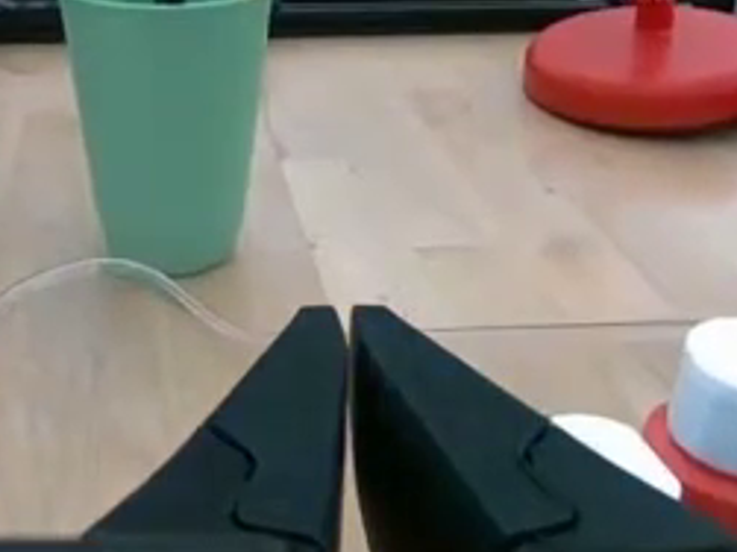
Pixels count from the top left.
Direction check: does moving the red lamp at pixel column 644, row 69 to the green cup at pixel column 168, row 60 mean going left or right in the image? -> Left.
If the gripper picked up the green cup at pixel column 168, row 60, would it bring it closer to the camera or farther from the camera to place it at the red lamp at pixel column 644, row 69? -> Farther.
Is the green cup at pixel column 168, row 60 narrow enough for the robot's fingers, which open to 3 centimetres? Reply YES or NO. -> NO.
